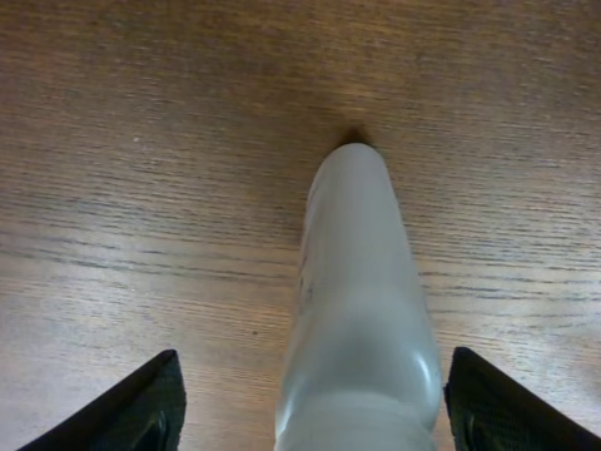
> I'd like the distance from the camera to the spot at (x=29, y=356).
The spot at (x=29, y=356) sits about 22.6cm away.
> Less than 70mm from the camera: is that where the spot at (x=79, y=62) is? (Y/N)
N
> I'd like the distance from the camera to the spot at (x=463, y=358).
It's roughly 8.5cm from the lens.
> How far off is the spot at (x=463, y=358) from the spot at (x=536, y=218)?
~9.8cm
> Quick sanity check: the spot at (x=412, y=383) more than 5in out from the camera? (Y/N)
N
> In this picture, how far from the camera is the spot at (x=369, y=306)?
I'd say 7.3cm.
